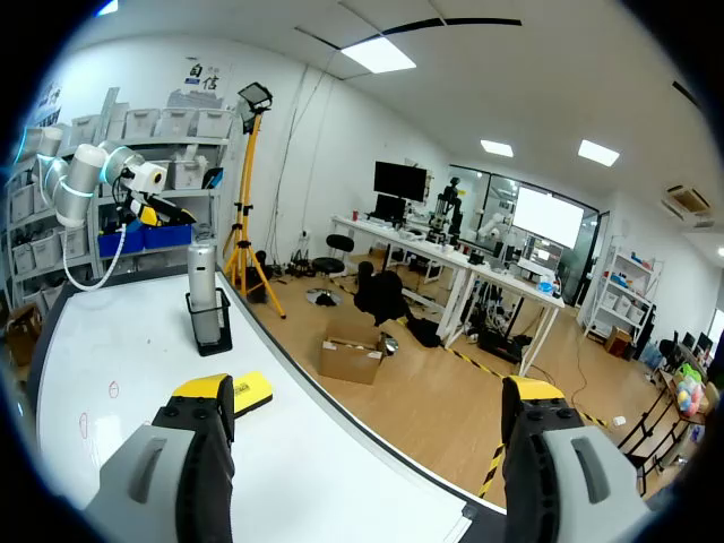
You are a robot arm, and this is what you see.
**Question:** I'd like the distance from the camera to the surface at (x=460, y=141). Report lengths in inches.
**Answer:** 161.4

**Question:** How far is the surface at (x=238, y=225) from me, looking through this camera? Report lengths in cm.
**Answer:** 194.3

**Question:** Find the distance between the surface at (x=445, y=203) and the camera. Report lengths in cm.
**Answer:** 356.1

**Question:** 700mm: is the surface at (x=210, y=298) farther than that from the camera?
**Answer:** no

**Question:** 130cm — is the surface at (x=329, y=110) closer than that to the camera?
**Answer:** no

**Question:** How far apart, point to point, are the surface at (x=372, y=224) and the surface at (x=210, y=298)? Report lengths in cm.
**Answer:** 214.7

